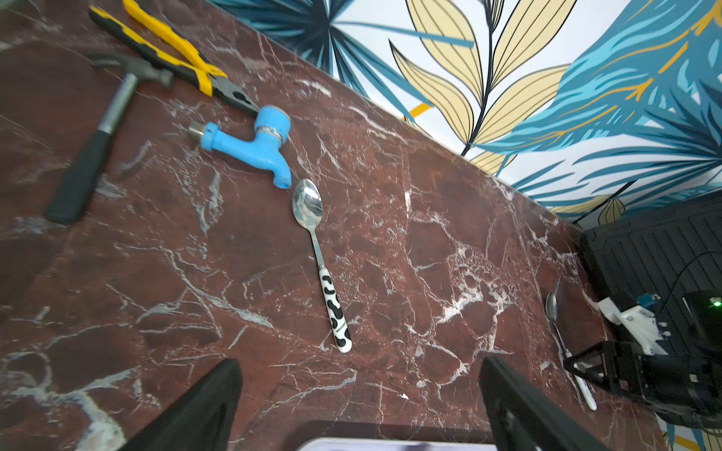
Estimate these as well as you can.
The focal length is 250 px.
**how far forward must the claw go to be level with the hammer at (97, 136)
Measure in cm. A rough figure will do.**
17 cm

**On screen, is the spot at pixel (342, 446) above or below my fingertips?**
Below

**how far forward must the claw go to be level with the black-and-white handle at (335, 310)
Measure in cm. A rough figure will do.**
14 cm

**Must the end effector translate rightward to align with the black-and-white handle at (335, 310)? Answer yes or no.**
No

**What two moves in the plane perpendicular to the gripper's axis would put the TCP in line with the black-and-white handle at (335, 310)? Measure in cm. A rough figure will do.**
3 cm to the left, 11 cm down

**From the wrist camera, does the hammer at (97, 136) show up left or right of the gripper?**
Left

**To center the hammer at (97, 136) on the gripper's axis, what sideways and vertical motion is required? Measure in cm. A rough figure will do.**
23 cm to the left, 5 cm up

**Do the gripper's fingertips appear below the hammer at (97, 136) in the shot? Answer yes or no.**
Yes

